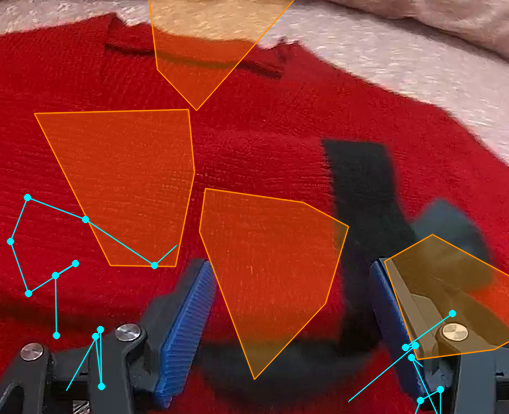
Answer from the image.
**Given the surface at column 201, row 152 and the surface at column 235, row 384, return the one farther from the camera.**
The surface at column 201, row 152

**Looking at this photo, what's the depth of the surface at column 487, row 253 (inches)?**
Approximately 5 inches

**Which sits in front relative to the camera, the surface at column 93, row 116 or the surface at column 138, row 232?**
The surface at column 138, row 232

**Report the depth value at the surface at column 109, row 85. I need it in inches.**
Approximately 7 inches

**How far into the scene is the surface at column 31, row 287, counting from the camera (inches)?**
Approximately 4 inches

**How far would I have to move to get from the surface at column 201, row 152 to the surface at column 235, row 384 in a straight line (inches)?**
Approximately 4 inches

